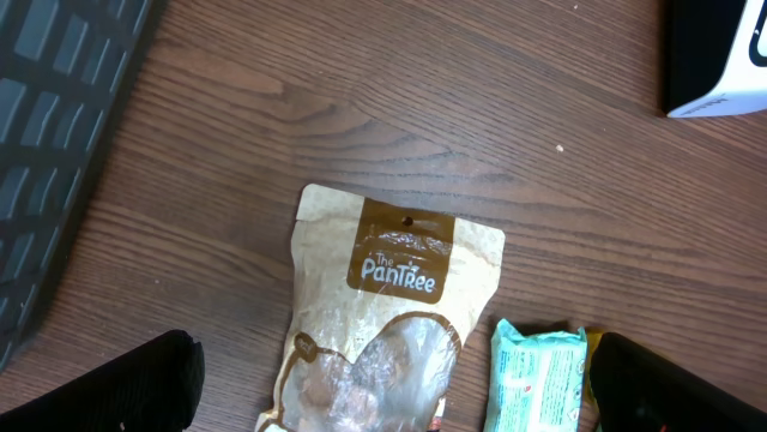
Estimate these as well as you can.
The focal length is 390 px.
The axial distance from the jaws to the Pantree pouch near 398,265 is 157 mm.
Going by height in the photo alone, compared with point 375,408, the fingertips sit higher.
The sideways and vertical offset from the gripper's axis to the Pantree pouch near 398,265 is 10 mm right and 77 mm down.
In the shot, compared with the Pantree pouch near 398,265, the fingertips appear lower.
